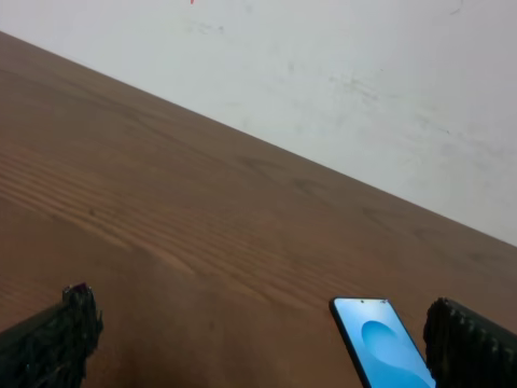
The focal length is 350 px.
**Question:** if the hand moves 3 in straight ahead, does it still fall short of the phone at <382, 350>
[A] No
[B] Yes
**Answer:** [B] Yes

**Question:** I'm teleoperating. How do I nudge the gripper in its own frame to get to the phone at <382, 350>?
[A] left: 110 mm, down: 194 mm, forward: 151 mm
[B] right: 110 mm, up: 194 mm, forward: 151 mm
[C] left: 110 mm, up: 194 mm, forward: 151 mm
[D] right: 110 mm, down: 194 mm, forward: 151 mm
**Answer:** [D] right: 110 mm, down: 194 mm, forward: 151 mm

